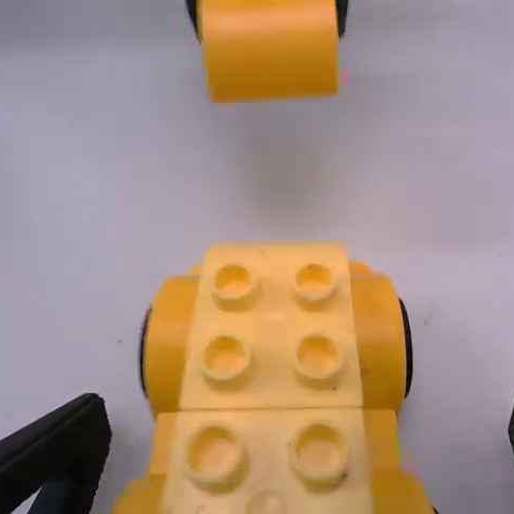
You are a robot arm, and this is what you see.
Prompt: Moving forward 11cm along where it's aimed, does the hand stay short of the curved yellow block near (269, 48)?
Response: No.

